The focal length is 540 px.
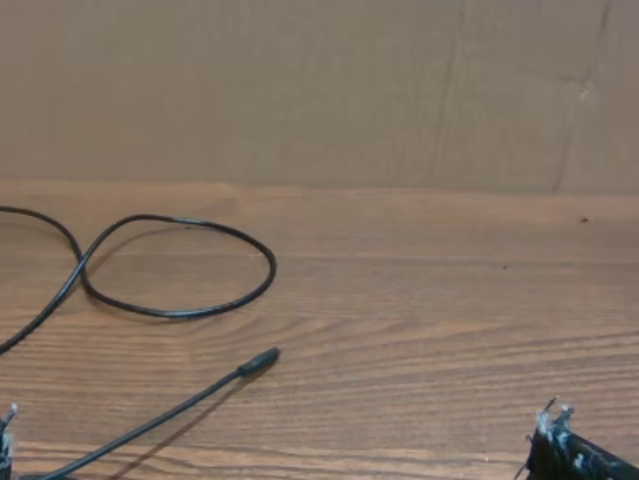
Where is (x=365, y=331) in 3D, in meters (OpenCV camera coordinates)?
(0.033, 0.066, 0.394)

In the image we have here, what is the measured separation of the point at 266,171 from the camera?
2.032 ft

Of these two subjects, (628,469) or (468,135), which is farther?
(468,135)

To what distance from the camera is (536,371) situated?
0.37 meters

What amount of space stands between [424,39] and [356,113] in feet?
0.33

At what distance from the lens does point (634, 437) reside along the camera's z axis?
0.32 meters

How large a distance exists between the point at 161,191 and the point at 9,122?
18.9cm

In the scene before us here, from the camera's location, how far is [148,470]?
27.6 cm

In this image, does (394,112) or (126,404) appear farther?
(394,112)

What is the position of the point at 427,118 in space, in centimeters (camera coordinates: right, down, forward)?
(11.6, -13.1, 60.2)

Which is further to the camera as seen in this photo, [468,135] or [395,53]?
[468,135]

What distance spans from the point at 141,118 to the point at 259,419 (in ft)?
1.30

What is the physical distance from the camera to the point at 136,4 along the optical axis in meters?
0.53

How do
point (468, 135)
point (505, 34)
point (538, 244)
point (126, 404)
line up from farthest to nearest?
point (468, 135) → point (505, 34) → point (538, 244) → point (126, 404)

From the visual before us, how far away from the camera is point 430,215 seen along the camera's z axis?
0.57m

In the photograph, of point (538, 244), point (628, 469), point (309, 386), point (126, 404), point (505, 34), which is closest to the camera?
point (628, 469)

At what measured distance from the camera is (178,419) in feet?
1.01

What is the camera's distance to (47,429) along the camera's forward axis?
11.55 inches

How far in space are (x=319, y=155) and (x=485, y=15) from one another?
217 mm

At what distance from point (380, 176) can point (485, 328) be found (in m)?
0.27

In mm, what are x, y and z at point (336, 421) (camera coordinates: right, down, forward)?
(9, 107, 317)

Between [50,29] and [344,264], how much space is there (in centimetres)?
38.7

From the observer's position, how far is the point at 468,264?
48.5 cm
